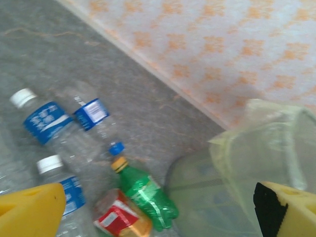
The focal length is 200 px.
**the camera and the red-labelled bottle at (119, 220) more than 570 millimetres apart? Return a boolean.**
false

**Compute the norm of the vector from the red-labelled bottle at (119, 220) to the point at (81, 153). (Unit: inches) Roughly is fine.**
5 inches or so.

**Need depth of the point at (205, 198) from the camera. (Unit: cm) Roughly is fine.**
I'd estimate 36 centimetres.

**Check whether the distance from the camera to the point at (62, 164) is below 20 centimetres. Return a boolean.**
false

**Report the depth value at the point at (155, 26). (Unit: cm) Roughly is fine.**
Approximately 51 centimetres.

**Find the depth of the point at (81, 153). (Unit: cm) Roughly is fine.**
The point at (81, 153) sits about 32 centimetres away.

